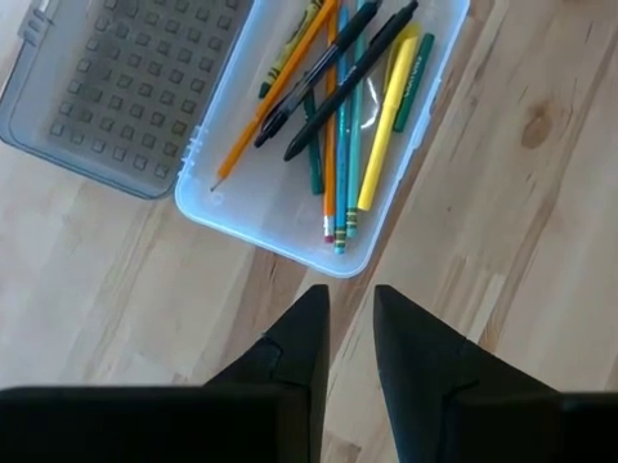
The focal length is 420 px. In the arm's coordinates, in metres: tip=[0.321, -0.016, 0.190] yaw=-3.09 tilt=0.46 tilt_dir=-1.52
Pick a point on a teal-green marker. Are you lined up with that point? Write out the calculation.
Teal-green marker: pixel (422, 57)
Spot straight below the gripper: (335, 292)
Offset right in the picture ≈ 0.065 m
Offset up in the picture ≈ 0.167 m
Picture right, in the arm's axes = (cos(yaw), sin(yaw)) = (cos(-3.09), sin(-3.09)) = (-0.999, -0.052)
Picture up, in the arm's axes = (-sin(yaw), cos(yaw)) = (0.052, -0.999)
Move = offset right × picture right + offset up × picture up = 0.065 × (-0.999, -0.052) + 0.167 × (0.052, -0.999) = (-0.056, -0.170) m
Goal = tip + move = (0.321, -0.016) + (-0.056, -0.170) = (0.265, -0.186) m
Length of the move = √((-0.056)² + (-0.170)²) = 0.179 m
Lined up (within 0.02 m)? 0.179 ≥ 0.02, so no
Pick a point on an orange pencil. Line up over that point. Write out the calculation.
Orange pencil: pixel (280, 89)
Spot straight below the gripper: (335, 292)
Offset right in the picture ≈ -0.039 m
Offset up in the picture ≈ 0.145 m
Picture right, in the arm's axes = (cos(yaw), sin(yaw)) = (cos(-3.09), sin(-3.09)) = (-0.999, -0.052)
Picture up, in the arm's axes = (-sin(yaw), cos(yaw)) = (0.052, -0.999)
Move = offset right × picture right + offset up × picture up = -0.039 × (-0.999, -0.052) + 0.145 × (0.052, -0.999) = (0.047, -0.143) m
Goal = tip + move = (0.321, -0.016) + (0.047, -0.143) = (0.368, -0.159) m
Length of the move = √(0.047² + (-0.143)²) = 0.151 m
Already lined up (within 0.02 m)? 0.151 ≥ 0.02, so no
